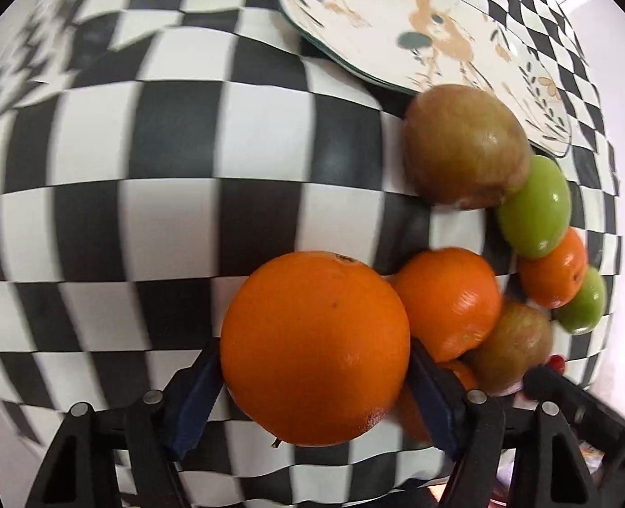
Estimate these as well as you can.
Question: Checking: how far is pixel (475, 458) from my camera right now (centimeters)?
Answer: About 4.2cm

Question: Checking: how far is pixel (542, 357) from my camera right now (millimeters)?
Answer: About 116mm

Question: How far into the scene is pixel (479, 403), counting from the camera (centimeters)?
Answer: About 6.0cm

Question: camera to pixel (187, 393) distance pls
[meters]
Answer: About 0.070m

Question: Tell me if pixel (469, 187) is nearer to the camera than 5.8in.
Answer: Yes

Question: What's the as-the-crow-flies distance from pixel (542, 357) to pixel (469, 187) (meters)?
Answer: About 0.114m

